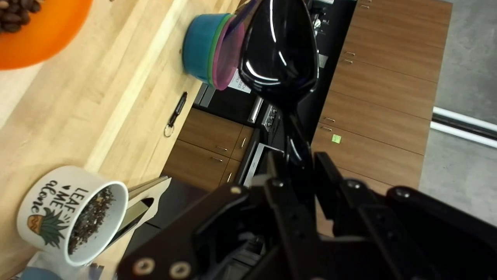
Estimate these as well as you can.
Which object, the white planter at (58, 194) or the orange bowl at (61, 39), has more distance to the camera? white planter
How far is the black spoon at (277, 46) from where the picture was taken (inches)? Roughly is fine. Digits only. 7
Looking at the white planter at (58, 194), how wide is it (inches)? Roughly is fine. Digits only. 4
